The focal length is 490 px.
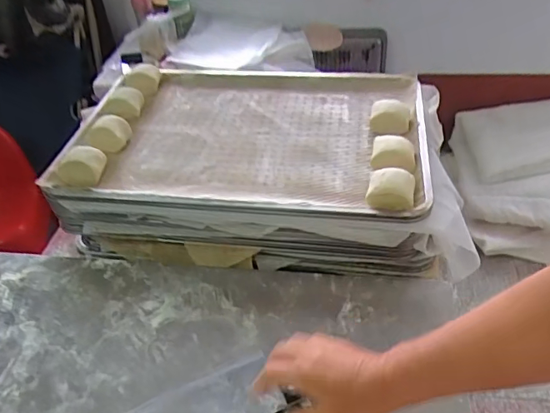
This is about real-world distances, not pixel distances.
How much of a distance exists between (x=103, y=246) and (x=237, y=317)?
303 mm

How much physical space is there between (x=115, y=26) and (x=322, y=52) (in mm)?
846

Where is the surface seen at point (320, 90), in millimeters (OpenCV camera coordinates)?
(89, -227, 964)

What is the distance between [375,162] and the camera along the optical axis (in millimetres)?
745

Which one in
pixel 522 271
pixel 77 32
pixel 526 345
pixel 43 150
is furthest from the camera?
pixel 43 150

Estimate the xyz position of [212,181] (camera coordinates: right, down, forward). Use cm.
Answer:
(-9.9, -4.0, 77.3)

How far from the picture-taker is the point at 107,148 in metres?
0.837

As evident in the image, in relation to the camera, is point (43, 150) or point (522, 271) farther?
point (43, 150)

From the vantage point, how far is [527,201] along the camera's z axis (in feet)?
5.555

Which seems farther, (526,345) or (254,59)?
(254,59)

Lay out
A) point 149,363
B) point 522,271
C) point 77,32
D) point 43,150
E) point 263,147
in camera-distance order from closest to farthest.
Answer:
point 149,363 → point 263,147 → point 522,271 → point 77,32 → point 43,150

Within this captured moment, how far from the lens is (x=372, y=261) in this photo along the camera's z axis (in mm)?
731

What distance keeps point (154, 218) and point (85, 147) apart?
0.545 ft

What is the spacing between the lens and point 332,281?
2.300 feet

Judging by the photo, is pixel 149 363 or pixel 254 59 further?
pixel 254 59

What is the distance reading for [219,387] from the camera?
1.914 feet

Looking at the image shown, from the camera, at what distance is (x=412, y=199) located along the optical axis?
0.680 m

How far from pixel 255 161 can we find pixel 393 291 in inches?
11.62

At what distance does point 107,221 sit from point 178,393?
309mm

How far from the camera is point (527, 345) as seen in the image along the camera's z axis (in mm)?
393

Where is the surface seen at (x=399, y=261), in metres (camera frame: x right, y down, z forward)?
(0.182, 0.081, 0.721)

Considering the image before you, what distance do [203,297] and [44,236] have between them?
1.050m

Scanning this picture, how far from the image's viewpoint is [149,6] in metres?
1.949
